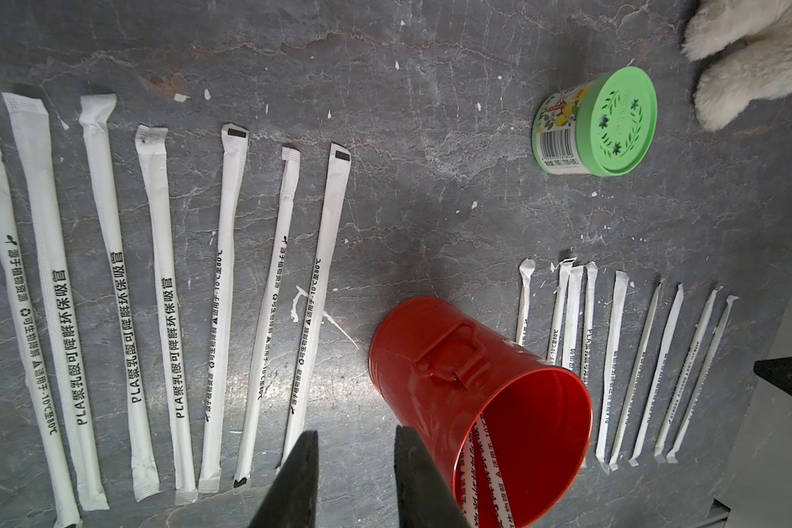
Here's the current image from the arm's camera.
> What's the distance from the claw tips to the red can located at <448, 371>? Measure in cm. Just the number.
9
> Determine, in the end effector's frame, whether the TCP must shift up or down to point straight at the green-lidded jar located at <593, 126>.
up
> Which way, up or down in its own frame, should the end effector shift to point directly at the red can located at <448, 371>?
down
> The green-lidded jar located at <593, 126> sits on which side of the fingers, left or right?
right
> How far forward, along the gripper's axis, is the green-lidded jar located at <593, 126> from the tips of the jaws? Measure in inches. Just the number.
7
